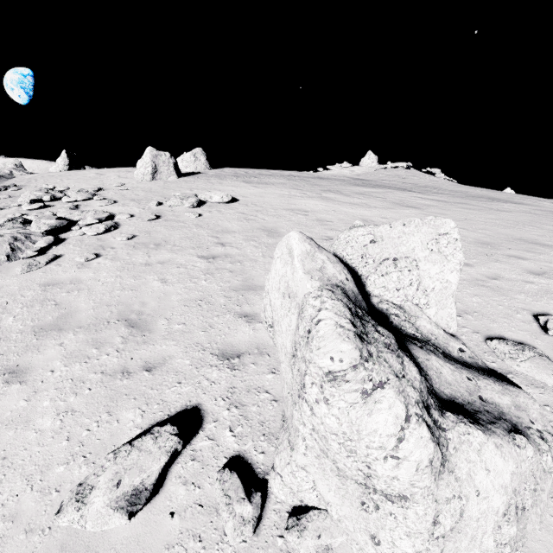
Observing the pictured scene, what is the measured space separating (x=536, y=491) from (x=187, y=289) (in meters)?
6.74

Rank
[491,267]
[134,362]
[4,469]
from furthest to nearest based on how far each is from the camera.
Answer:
[491,267] > [134,362] > [4,469]

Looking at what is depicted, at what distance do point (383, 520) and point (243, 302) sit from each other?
4.61 meters

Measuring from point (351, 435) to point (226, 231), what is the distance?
921cm

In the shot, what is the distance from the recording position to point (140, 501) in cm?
305

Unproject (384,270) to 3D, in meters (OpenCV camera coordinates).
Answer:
(2.09, -0.11, 5.34)

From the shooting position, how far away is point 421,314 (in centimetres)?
499

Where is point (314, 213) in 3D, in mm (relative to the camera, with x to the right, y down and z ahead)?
(1720, -2867, 12656)

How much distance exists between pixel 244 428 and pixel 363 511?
1.80 m

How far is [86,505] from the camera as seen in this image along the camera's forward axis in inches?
115

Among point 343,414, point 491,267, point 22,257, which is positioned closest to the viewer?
point 343,414

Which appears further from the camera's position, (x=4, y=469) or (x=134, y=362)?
(x=134, y=362)

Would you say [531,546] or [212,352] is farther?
[212,352]

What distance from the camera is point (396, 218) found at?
12.1 metres

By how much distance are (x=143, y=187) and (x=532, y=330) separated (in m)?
20.2

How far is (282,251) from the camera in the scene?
339cm

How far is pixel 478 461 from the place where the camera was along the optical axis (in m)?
2.62

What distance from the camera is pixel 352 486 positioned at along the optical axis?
106 inches

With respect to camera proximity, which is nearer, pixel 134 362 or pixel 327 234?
pixel 134 362

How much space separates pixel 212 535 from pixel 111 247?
29.4 feet

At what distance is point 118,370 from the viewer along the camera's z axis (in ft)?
15.8

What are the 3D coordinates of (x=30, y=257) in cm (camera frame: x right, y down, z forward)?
(-783, -59, 880)

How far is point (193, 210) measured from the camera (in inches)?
521
